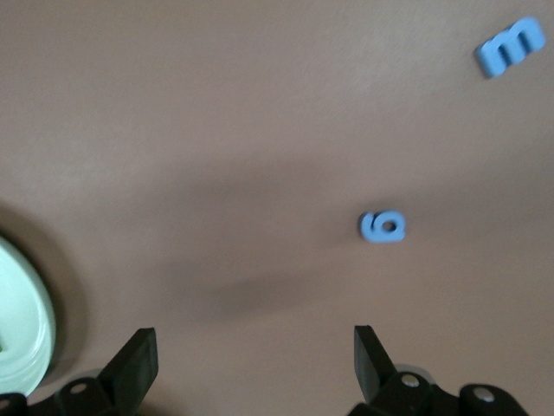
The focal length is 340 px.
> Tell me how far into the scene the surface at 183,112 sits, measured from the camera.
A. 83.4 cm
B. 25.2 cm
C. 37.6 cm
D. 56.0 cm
B
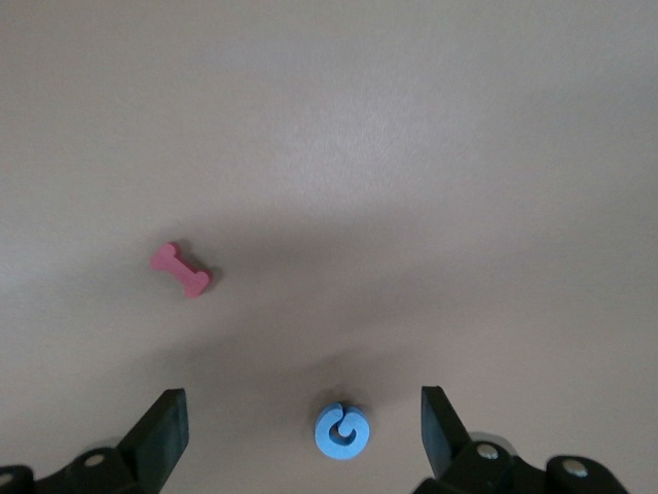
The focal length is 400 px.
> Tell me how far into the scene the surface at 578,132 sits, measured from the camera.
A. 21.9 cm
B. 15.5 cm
A
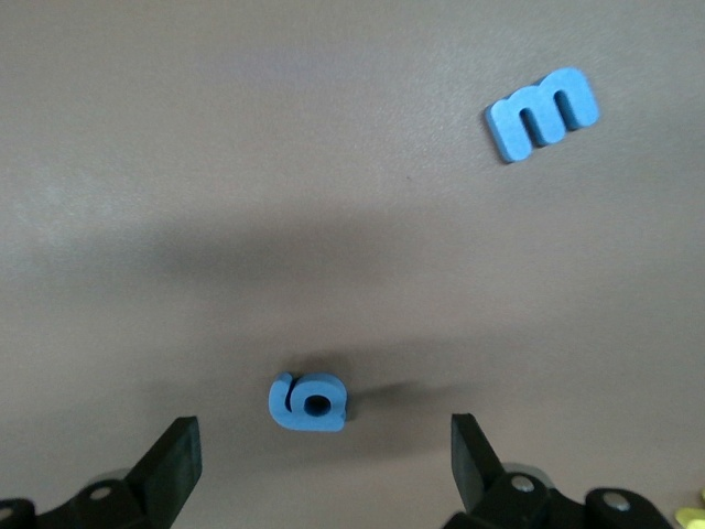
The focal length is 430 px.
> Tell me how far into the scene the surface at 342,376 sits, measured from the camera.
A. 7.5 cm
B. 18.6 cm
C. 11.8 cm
B
